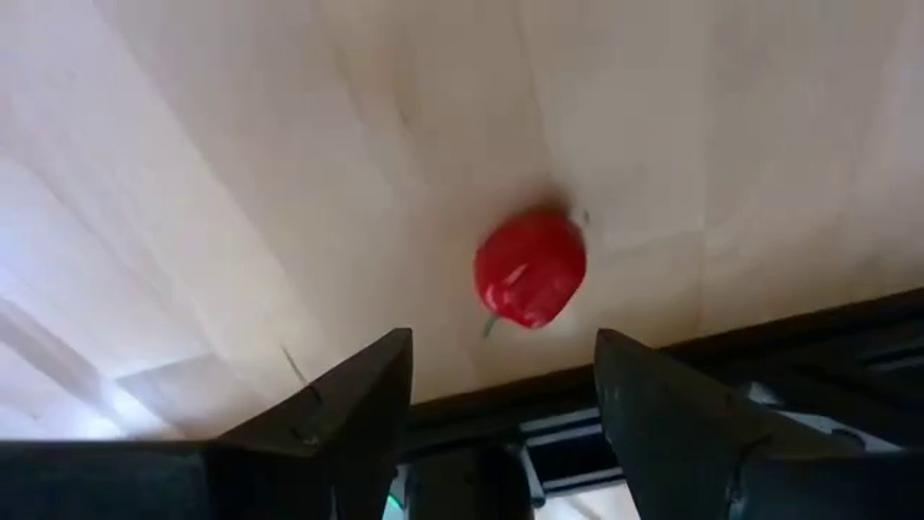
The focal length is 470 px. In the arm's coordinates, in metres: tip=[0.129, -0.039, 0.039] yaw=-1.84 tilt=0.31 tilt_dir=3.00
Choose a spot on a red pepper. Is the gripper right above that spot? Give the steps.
Red pepper: at (530, 270)
Going straight down, the gripper lands at: (494, 245)
Gap right in the picture ≈ 0.010 m
Gap up in the picture ≈ -0.005 m
Picture right, in the arm's axes = (cos(yaw), sin(yaw)) = (cos(-1.84), sin(-1.84)) = (-0.266, -0.964)
Picture up, in the arm's axes = (-sin(yaw), cos(yaw)) = (0.964, -0.266)
Move = gap right * picture right + gap up * picture up = 0.010 * (-0.266, -0.964) + (-0.005) * (0.964, -0.266) = (-0.007, -0.008) m
Goal = tip + move = (0.129, -0.039) + (-0.007, -0.008) = (0.122, -0.047) m
Distance to move = sqrt((-0.007)^2 + (-0.008)^2) = 0.011 m
Lined up (within 0.02 m)? 0.011 < 0.02, so yes
